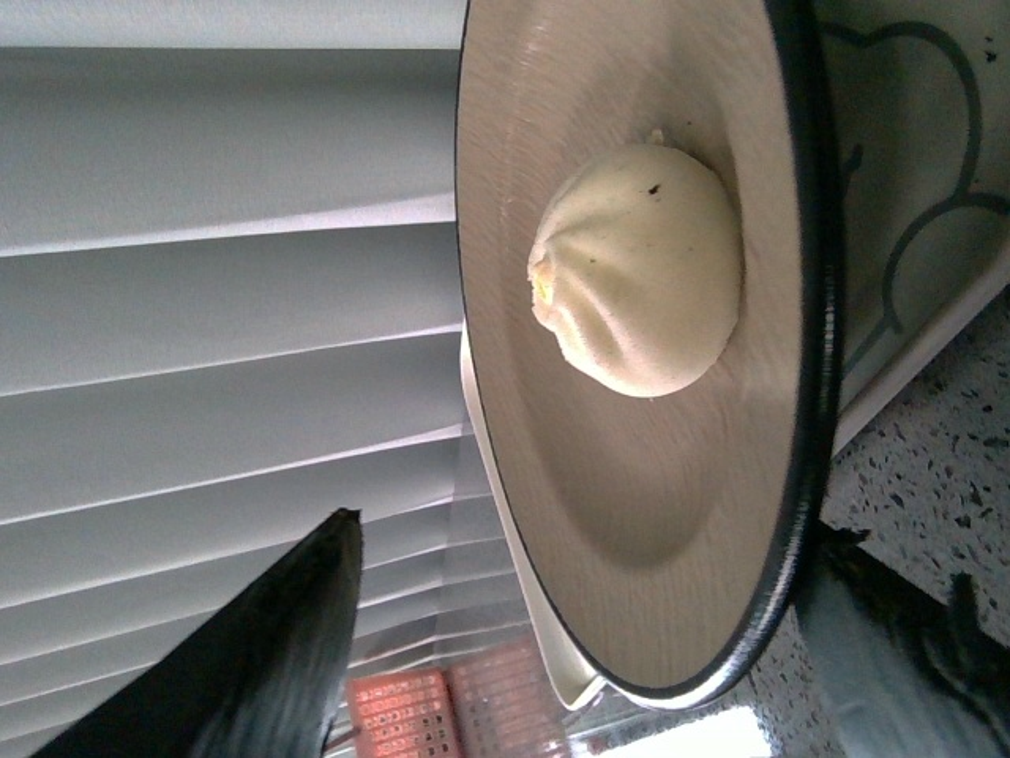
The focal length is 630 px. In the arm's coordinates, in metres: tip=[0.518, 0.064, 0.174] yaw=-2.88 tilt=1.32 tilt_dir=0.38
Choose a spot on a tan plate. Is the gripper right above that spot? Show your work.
Tan plate: at (665, 512)
Spot straight below the gripper: (958, 449)
Gap right in the image ≈ -0.039 m
Gap up in the image ≈ -0.050 m
Image right, in the arm's axes = (cos(yaw), sin(yaw)) = (cos(-2.88), sin(-2.88)) = (-0.966, -0.259)
Image up, in the arm's axes = (-sin(yaw), cos(yaw)) = (0.259, -0.966)
Move = gap right · image right + gap up · image up = -0.039 · (-0.966, -0.259) + (-0.050) · (0.259, -0.966) = (0.025, 0.058) m
Goal = tip + move = (0.518, 0.064) + (0.025, 0.058) = (0.543, 0.122) m
Length of the move = √(0.025² + 0.058²) = 0.063 m
Lined up (within 0.02 m)? 0.063 ≥ 0.02, so no
